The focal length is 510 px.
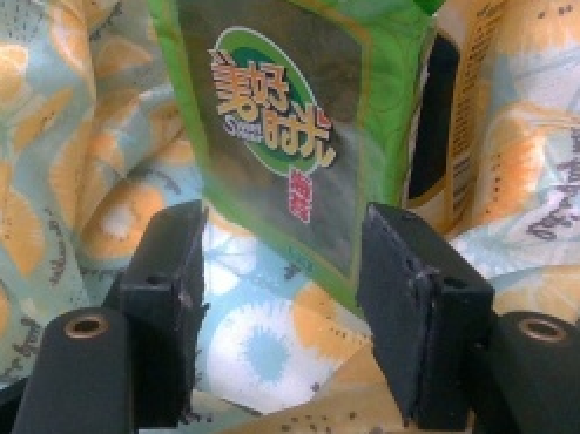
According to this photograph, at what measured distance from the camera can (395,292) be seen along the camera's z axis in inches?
3.43

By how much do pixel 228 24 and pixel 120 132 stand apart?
0.313 feet

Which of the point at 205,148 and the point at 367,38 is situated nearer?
the point at 367,38

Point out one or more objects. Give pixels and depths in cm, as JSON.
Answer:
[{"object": "green snack packet", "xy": [287, 106], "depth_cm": 15.0}]

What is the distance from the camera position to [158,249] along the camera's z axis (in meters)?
0.083

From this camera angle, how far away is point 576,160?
0.441ft

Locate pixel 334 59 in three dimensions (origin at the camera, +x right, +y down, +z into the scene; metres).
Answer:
(0.010, -0.037, 0.123)

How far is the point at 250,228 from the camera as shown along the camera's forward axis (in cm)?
21.7

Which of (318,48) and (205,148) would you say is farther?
(205,148)

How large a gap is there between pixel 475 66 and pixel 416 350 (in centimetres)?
10.5

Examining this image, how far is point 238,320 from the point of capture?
0.199 metres

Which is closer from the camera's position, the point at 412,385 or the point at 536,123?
the point at 412,385

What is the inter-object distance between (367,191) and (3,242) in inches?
4.56

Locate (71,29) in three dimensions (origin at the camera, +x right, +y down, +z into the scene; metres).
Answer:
(-0.080, -0.069, 0.179)

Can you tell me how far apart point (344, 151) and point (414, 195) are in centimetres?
5.5

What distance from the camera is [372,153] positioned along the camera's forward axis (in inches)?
5.22

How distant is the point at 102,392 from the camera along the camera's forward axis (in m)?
0.056

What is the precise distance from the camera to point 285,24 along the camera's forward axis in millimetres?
128
